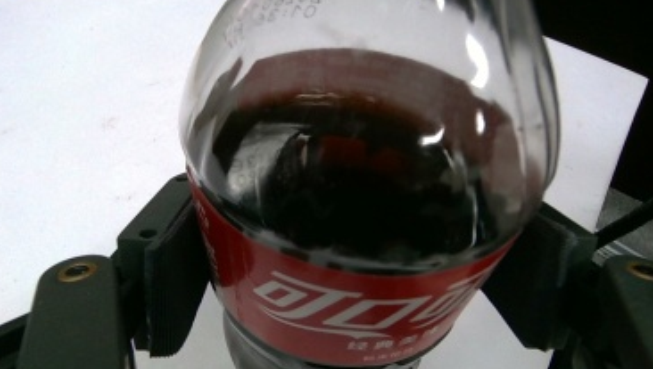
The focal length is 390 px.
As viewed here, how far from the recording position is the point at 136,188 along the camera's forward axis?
212mm

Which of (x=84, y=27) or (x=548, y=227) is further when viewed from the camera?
(x=84, y=27)

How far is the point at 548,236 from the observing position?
0.265 ft

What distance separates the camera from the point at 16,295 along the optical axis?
0.538ft

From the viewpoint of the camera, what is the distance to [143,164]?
22.4 cm

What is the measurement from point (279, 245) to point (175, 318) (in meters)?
0.033

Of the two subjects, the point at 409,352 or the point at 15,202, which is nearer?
the point at 409,352

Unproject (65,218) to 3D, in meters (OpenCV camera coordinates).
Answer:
(-0.136, 0.018, 0.193)

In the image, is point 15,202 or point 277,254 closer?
point 277,254

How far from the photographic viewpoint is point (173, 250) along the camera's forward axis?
0.249ft

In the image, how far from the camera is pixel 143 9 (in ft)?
1.111

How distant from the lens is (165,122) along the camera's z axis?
0.251 meters

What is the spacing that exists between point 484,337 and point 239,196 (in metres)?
0.168

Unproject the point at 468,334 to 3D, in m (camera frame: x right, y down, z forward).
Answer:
(0.068, 0.072, 0.188)

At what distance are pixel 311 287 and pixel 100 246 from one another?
6.46 inches

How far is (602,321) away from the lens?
0.226ft

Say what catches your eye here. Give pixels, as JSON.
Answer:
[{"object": "cola bottle", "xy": [359, 198]}]

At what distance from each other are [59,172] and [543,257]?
0.774 feet
